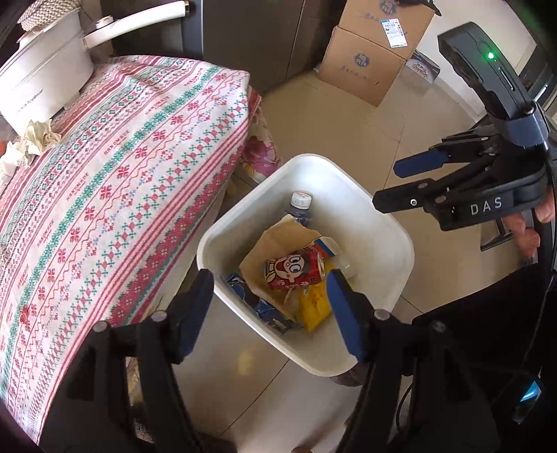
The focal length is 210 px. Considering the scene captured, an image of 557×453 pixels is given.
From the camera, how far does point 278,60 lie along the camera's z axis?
56.7 centimetres

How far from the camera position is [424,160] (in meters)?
0.157

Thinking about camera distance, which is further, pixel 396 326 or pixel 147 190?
pixel 147 190

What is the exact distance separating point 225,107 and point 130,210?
14.9 centimetres

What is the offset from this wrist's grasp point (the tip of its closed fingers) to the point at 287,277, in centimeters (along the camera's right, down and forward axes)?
(2.6, 4.9, 17.2)

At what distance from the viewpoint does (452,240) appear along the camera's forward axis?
602 millimetres

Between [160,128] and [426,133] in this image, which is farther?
[426,133]

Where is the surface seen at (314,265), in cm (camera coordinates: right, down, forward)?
(6.5, 6.5, 29.9)

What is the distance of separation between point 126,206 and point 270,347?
0.397 meters

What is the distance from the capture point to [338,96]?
0.787 meters

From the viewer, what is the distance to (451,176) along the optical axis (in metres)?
0.094

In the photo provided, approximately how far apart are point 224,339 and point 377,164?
2.303ft

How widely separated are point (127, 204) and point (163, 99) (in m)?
0.148

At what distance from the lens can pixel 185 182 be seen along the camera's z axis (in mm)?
184

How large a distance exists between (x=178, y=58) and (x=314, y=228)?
39.5 cm

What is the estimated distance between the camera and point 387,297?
0.227 metres

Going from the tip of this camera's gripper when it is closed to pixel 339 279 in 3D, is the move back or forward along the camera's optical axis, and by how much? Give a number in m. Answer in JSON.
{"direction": "back", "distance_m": 0.031}

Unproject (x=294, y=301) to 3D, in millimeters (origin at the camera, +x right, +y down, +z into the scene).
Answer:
(42, 134, 336)

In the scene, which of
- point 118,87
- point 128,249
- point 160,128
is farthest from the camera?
point 118,87

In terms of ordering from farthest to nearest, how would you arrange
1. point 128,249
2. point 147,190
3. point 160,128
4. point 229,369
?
1. point 229,369
2. point 160,128
3. point 147,190
4. point 128,249

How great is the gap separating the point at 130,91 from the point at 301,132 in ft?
1.737

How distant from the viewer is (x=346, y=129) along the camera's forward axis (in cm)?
70.0

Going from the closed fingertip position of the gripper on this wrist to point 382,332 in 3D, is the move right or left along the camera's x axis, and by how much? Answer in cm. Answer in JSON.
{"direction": "right", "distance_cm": 4.1}

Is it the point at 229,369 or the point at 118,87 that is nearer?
the point at 118,87

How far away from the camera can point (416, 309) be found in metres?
0.477

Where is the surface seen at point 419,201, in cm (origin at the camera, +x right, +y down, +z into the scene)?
(9.9, -1.2, 11.5)

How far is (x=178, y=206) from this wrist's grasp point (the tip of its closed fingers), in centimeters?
10.6
